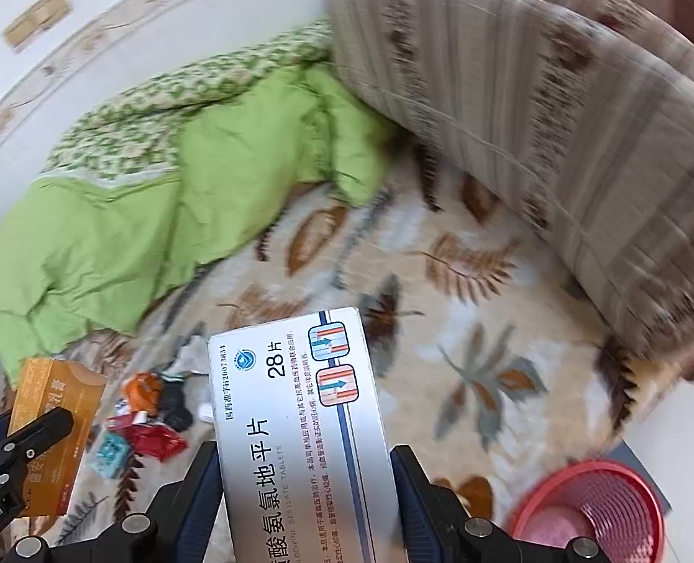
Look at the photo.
the depth at the white tablet box located at (x=311, y=468)?
Options: 15.7 cm | 9.6 cm
Answer:
9.6 cm
What's the camera depth reading for the surface at (x=290, y=346)?
Options: 11.4 cm | 5.6 cm | 8.0 cm
Answer:
11.4 cm
Say the depth of the surface at (x=158, y=207).
Options: 68.6 cm | 32.7 cm
Answer:
68.6 cm
between the surface at (x=267, y=359) and the surface at (x=545, y=416) which is further from camera
Options: the surface at (x=267, y=359) | the surface at (x=545, y=416)
Answer:
the surface at (x=545, y=416)
closer to camera: the surface at (x=459, y=51) or the surface at (x=598, y=477)?
Options: the surface at (x=598, y=477) | the surface at (x=459, y=51)
Answer:
the surface at (x=598, y=477)
Is the surface at (x=563, y=530) out past 60 cm from the camera?
Options: No | Yes
Answer:
No
